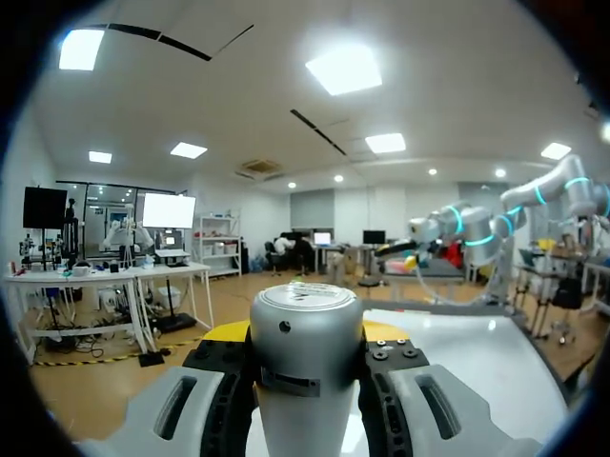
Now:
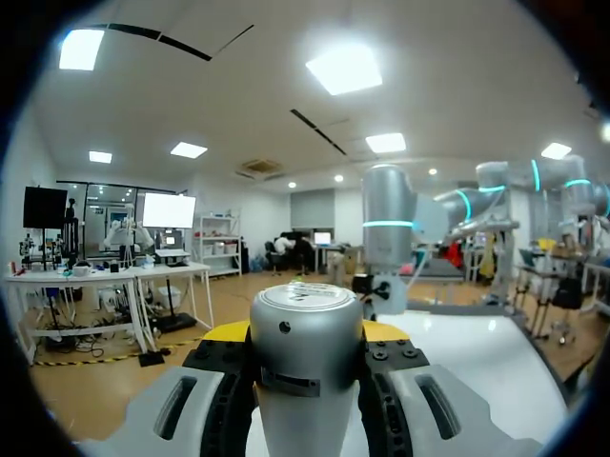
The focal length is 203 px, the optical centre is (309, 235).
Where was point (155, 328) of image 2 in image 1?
[155, 329]
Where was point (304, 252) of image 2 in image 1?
[304, 253]
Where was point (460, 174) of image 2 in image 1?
[459, 175]
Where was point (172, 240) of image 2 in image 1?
[171, 240]
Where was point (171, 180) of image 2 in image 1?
[170, 180]
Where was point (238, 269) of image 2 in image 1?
[238, 270]
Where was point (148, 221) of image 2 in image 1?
[147, 221]
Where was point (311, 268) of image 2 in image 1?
[311, 268]
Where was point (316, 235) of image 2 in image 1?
[316, 235]
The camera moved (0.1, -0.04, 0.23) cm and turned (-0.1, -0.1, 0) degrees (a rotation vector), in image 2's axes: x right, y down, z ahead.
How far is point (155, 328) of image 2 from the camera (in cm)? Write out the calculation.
In image 1: (155, 329)
Lens distortion: too large to triangulate
Depth ≈ 154.1 cm
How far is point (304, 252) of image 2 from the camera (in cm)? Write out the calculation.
In image 1: (304, 253)
Lens distortion: small
With the camera's turn undone = (304, 253) rotated by (0.1, 0.1, 0) degrees = (304, 253)
Disparity in y = 253 − 252 = 1 px, too small to triangulate
Depth ≈ 548.4 cm
